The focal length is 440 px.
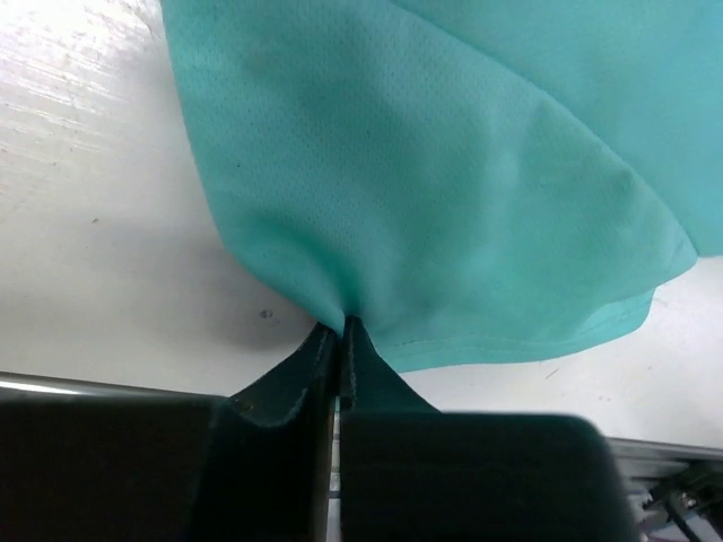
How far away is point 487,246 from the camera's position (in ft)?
0.458

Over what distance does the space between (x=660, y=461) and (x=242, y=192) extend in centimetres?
37.4

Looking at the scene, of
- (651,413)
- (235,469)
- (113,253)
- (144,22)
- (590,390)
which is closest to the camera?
(235,469)

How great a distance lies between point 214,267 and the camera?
12.5 cm

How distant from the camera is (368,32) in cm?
9.4

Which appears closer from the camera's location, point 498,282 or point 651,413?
point 498,282

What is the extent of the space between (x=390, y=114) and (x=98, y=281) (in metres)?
0.090

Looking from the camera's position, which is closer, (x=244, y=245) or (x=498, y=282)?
(x=244, y=245)

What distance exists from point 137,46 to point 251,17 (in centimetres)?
2.3

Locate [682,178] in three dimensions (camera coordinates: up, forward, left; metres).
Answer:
(0.030, 0.140, -0.103)

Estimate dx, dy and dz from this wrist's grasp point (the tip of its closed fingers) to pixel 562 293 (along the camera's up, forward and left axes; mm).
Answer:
(11, 9, -78)

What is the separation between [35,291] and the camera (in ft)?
0.386

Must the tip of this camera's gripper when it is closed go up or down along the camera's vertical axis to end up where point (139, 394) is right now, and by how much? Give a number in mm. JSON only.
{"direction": "down", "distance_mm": 24}

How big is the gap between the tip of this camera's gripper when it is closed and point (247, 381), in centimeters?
4.3

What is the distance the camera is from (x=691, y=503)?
15.25 inches

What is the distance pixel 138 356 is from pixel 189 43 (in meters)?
0.097

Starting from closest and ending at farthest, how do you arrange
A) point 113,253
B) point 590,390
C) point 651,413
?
point 113,253
point 590,390
point 651,413

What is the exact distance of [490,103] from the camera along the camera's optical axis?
109 mm

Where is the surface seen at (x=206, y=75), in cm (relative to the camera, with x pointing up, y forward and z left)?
(4.2, 9.3, 3.3)

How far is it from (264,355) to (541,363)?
0.125 metres

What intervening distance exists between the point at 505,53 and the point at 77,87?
9.5cm

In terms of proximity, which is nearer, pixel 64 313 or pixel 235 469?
pixel 235 469

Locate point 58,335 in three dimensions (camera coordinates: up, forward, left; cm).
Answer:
(-1.8, 12.9, 8.9)

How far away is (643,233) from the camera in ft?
0.475

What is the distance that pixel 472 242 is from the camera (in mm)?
136

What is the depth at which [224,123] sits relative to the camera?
10.0cm

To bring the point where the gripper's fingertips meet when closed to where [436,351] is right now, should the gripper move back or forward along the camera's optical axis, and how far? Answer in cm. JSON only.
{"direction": "forward", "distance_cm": 2.1}
